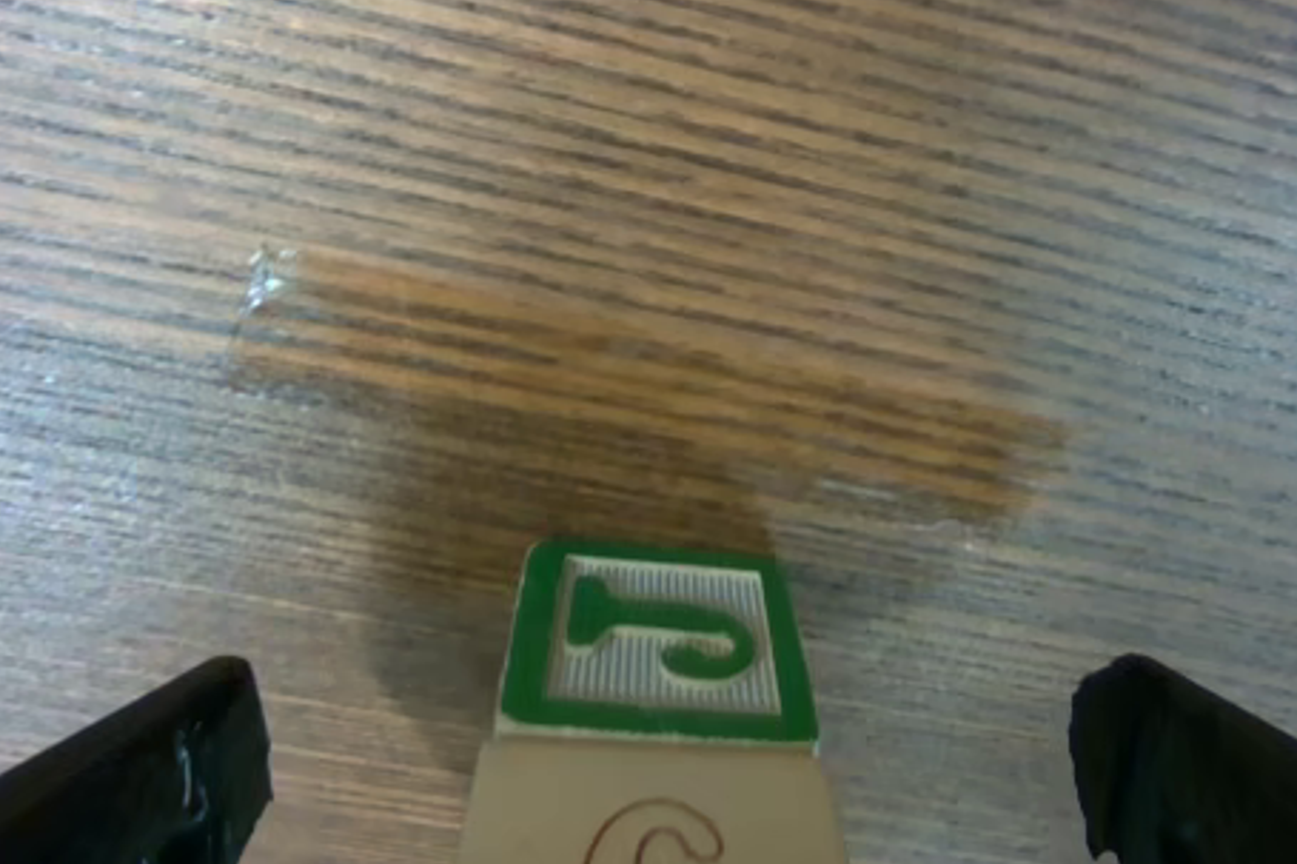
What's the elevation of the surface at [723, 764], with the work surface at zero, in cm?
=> 2.9 cm
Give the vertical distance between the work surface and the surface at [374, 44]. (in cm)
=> 0.0 cm
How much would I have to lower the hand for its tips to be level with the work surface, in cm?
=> 1.9 cm
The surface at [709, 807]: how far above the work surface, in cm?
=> 3.4 cm
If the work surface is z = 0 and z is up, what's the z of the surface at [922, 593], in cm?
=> 0.0 cm
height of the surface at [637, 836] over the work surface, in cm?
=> 3.7 cm
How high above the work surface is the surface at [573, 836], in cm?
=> 3.8 cm
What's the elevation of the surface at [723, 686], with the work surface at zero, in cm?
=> 1.9 cm
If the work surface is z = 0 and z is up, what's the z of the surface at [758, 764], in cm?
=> 2.9 cm
